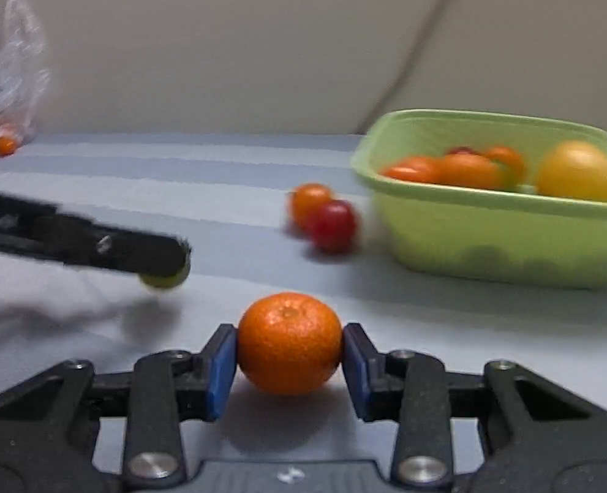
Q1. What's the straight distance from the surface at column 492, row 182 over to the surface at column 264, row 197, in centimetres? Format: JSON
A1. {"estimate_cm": 15.3}

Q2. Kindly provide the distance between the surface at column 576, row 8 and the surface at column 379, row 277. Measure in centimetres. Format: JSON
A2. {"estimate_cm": 35.3}

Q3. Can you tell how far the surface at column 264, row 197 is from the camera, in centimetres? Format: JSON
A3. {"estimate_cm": 30.7}

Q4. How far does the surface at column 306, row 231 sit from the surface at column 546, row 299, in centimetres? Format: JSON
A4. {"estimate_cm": 13.3}

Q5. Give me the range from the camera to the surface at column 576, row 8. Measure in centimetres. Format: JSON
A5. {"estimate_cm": 33.5}

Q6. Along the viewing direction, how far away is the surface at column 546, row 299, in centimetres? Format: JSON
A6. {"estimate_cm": 18.7}

